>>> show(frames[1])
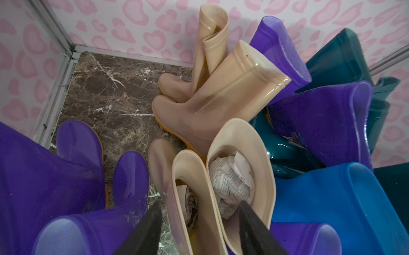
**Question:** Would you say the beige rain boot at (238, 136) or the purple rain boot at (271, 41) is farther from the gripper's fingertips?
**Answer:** The purple rain boot

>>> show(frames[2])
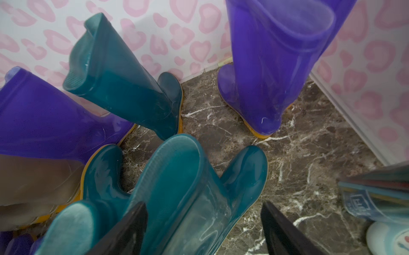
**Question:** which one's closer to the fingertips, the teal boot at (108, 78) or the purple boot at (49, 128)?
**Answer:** The teal boot

